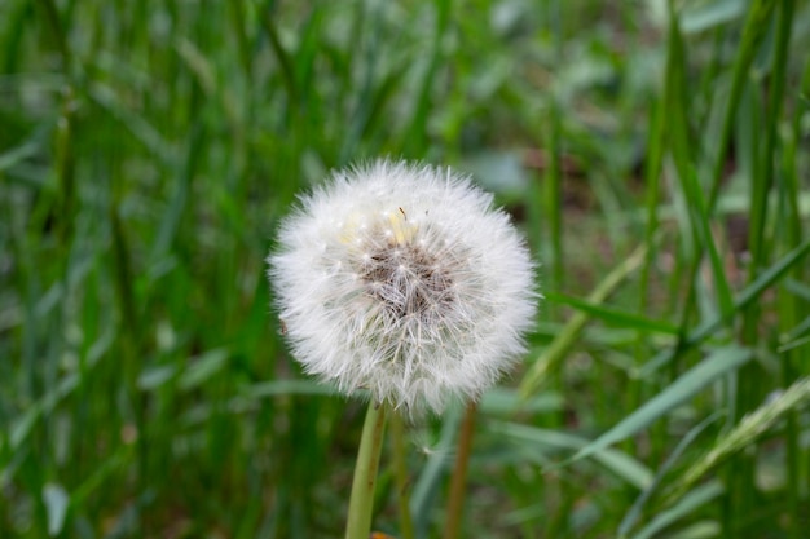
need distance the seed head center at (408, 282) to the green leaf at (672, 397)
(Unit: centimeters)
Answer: I'd say 7.4 centimeters.
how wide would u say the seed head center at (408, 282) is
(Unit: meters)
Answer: 0.015 meters, roughly.
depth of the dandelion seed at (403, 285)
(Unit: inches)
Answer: Roughly 10.1 inches.
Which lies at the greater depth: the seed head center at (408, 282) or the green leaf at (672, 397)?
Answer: Farther: the green leaf
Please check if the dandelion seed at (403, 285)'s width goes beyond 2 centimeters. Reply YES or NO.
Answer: YES
